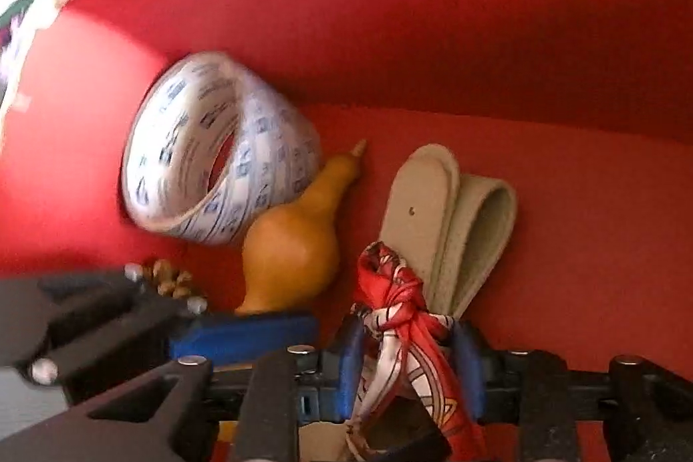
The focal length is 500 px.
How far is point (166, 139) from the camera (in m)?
0.216
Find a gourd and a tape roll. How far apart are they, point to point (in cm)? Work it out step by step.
Gourd: pixel (292, 246), depth: about 17.5 cm
Tape roll: pixel (206, 101), depth: about 22.0 cm
Difference in the image plane: about 8.4 cm
Depth difference = 22.0 - 17.5 = 4.5 cm
Total distance = sqrt(difference in the image plane^2 + depth difference^2) = sqrt(8.4^2 + 4.5^2) = 9.5 cm
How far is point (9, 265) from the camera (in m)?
0.157
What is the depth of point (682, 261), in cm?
16.1
